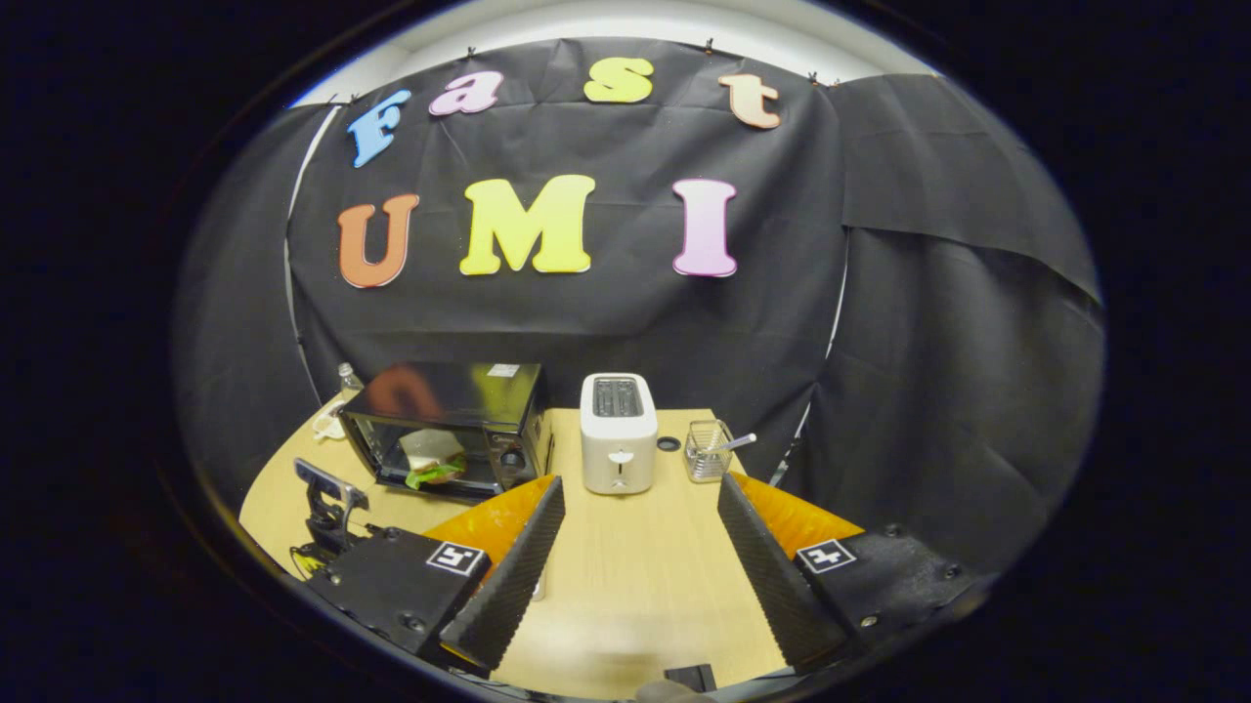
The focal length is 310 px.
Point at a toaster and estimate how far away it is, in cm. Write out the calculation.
Position in the image: (619, 411)
Endpoints: (582, 433), (657, 433)
Apparent size = 657 − 582 = 75 px
Real size ≈ 11.1 cm
Depth = focal length × real size ÷ apparent size = 310 × 11.1 ÷ 75 = 45.9 cm
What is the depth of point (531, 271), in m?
0.705
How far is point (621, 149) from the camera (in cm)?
62.2
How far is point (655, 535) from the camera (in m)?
0.399
